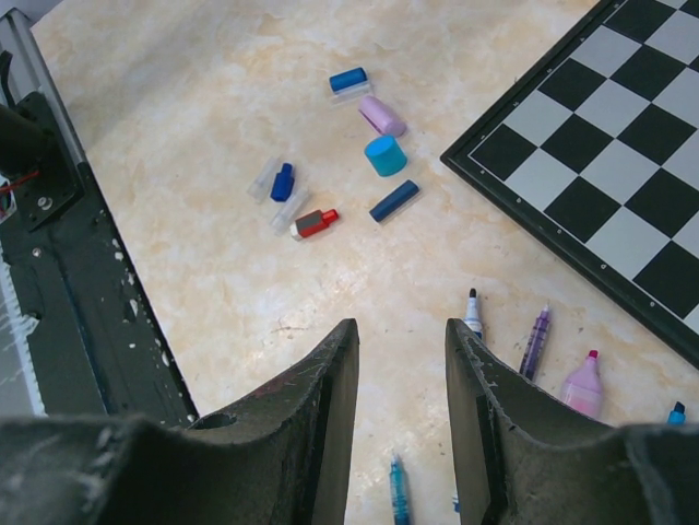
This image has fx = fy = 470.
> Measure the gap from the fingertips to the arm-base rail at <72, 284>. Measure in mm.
~437mm
